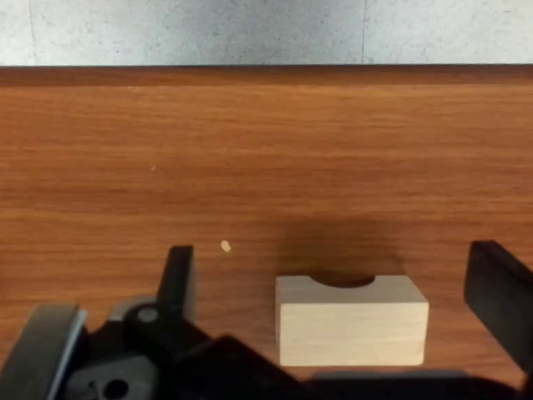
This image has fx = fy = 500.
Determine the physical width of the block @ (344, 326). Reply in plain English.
Approximately 0.031 meters.
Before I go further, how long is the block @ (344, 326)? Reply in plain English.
Roughly 0.059 meters.
